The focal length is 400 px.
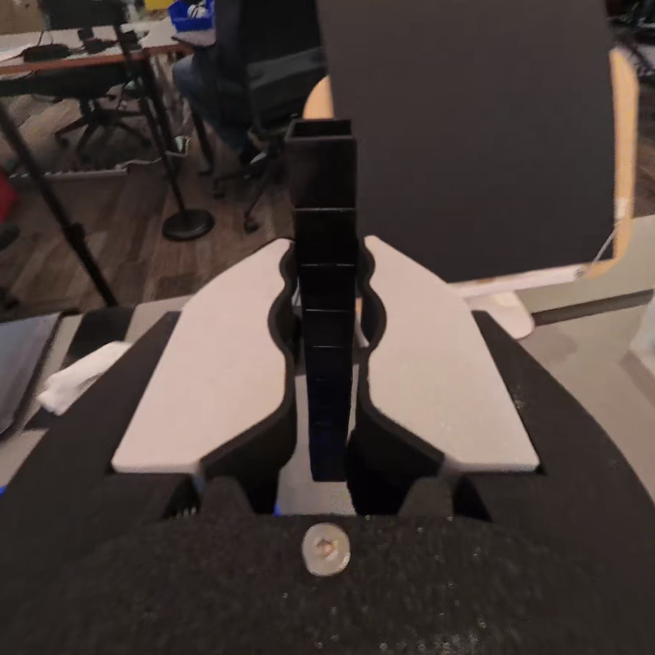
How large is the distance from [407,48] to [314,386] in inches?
13.63

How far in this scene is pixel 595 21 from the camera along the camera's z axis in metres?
0.35

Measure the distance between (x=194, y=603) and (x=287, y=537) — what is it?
0.039ft

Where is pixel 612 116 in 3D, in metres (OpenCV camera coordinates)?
(0.288, -0.215, 0.369)

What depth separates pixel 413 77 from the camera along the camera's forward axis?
346mm

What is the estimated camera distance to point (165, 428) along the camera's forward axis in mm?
71

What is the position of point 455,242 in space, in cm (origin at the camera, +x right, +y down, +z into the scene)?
(12.9, -8.9, 38.8)

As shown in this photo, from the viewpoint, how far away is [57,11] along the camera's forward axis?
7.107 feet

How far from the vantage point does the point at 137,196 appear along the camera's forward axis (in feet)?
6.92

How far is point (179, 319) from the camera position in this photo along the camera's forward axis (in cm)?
9.2

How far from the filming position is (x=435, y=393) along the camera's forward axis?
0.249ft

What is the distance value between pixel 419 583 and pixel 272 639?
17 mm

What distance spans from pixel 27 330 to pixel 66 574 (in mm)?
646

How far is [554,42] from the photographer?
35.1cm

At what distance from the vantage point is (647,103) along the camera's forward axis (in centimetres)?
254.0

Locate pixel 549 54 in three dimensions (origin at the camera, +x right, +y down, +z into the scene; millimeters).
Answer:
(220, -271, 353)
